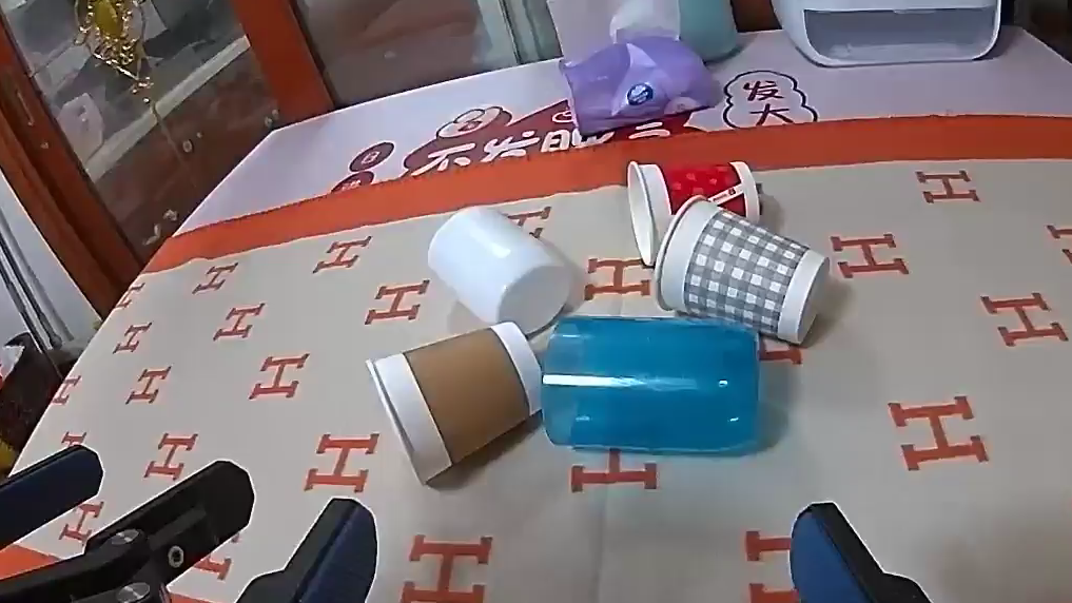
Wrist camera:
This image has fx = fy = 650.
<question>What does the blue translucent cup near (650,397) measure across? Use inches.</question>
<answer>roughly 2.7 in</answer>
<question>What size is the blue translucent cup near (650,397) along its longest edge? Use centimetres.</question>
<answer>close to 10.7 cm</answer>
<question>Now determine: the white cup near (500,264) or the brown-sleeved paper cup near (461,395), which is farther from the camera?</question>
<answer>That's the white cup.</answer>
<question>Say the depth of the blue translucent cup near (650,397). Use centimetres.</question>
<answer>Roughly 31.3 cm.</answer>
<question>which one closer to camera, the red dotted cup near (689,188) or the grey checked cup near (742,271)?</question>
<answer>The closer one is the grey checked cup.</answer>
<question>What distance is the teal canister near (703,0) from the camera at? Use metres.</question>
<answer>It's about 0.647 m away.</answer>
